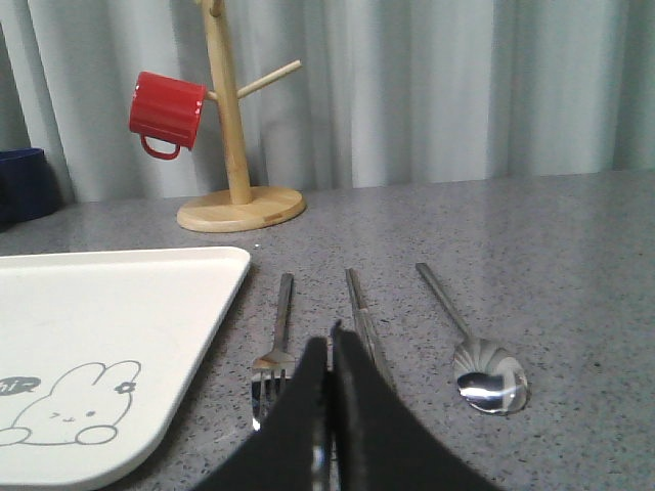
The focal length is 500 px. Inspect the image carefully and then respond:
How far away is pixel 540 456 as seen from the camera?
8.79 inches

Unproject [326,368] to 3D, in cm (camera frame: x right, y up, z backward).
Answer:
(0.1, -2.6, -9.5)

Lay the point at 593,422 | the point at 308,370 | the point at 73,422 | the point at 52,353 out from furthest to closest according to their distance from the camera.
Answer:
the point at 52,353, the point at 73,422, the point at 593,422, the point at 308,370

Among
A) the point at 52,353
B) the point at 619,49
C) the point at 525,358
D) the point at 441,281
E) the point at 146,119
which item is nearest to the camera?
the point at 525,358

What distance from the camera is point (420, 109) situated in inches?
25.40

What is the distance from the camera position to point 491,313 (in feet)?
1.115

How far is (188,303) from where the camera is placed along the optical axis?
0.384m

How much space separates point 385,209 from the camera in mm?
573

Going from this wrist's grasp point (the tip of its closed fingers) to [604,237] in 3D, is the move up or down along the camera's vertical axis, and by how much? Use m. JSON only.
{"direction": "up", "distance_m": 0.028}

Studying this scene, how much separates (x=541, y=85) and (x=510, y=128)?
0.201 feet

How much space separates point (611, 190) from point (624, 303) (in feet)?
0.924

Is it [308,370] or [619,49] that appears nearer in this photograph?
[308,370]

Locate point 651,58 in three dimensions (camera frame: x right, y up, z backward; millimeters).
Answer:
(392, 209, -607)

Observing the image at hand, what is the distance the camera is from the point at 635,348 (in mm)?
292

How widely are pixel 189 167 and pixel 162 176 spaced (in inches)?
1.91

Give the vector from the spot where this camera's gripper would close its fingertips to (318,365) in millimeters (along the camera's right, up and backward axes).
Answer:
(-4, 7, 20)

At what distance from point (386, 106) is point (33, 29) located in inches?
17.86

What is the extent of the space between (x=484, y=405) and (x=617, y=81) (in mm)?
527

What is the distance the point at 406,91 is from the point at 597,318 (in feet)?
1.295

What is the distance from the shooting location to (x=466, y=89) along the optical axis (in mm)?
627

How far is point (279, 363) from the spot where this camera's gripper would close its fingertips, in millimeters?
160

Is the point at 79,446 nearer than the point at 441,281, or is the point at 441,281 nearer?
the point at 79,446

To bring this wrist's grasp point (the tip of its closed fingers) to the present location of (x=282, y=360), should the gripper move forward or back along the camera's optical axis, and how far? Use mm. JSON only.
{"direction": "forward", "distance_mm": 159}

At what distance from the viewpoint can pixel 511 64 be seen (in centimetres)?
61.9

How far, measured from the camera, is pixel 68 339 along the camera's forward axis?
346 mm

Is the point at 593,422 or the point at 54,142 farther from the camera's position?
the point at 54,142

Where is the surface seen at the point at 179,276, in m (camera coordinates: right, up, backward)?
(-0.123, -0.037, -0.431)
